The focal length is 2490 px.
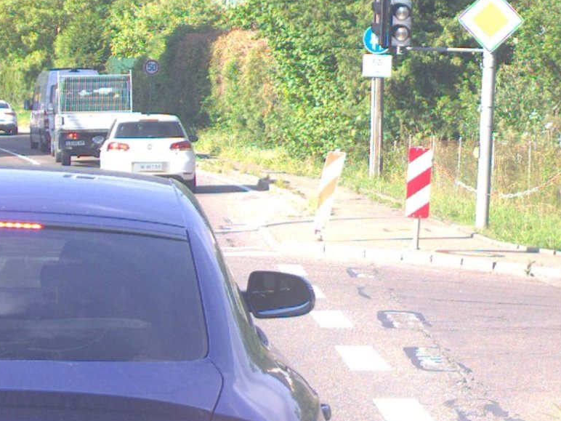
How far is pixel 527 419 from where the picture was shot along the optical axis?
1292 cm

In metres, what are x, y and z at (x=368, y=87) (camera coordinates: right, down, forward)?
(1.99, -2.77, 56.37)

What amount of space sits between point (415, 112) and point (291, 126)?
580 inches

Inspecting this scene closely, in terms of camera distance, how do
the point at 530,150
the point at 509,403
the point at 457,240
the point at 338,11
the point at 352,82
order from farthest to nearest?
the point at 352,82, the point at 338,11, the point at 530,150, the point at 457,240, the point at 509,403

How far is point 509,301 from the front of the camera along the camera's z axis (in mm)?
21605

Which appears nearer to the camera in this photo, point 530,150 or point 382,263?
point 382,263

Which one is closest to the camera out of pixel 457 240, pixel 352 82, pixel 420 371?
pixel 420 371

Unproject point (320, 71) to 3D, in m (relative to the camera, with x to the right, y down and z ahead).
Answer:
(0.93, -3.24, 58.42)

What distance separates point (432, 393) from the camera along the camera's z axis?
45.6 feet

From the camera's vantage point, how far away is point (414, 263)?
2618 centimetres

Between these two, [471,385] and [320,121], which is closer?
[471,385]

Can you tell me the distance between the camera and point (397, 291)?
22397mm

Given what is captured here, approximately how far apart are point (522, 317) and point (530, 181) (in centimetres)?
2224

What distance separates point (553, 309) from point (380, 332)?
362 centimetres

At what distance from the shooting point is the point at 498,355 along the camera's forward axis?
16.3 meters

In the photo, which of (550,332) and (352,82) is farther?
(352,82)

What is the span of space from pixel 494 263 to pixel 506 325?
22.5 feet

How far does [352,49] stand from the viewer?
5349 centimetres

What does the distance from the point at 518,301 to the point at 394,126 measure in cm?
3292

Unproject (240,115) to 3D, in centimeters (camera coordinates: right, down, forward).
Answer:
(-126, -298, 7842)

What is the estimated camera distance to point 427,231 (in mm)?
30945

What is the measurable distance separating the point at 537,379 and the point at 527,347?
227 centimetres

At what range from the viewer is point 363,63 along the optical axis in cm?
5259
